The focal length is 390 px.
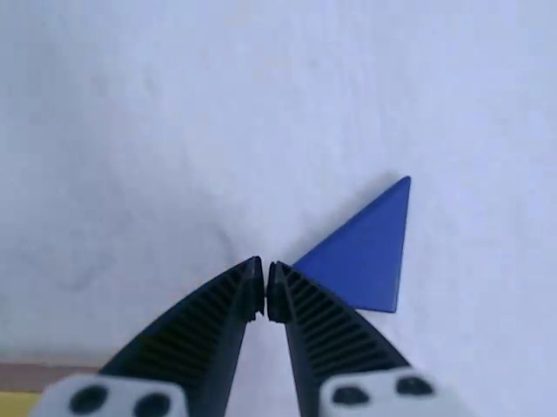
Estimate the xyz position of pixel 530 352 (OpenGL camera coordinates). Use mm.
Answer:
(103, -60, -159)

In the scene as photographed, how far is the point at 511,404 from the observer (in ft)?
0.53

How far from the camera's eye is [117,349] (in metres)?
0.17

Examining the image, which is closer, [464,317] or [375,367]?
[375,367]

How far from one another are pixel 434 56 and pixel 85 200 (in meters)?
0.15

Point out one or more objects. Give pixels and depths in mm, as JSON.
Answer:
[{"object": "loose blue triangle", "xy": [366, 252], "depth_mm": 155}]

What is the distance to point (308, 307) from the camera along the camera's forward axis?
10.1cm

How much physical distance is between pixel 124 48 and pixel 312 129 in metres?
0.08

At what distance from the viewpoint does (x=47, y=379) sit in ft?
0.53

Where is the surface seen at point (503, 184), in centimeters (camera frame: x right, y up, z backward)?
(9.1, 0.7, -15.8)

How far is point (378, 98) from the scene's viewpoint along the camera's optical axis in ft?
0.52

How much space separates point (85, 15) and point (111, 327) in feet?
0.41

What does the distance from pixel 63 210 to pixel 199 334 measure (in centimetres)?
9.8

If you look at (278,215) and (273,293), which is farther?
(278,215)

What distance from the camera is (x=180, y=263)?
161 mm

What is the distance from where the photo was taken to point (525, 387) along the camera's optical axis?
0.526 ft

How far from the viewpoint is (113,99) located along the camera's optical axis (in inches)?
6.17

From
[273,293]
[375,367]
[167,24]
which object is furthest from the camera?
[167,24]
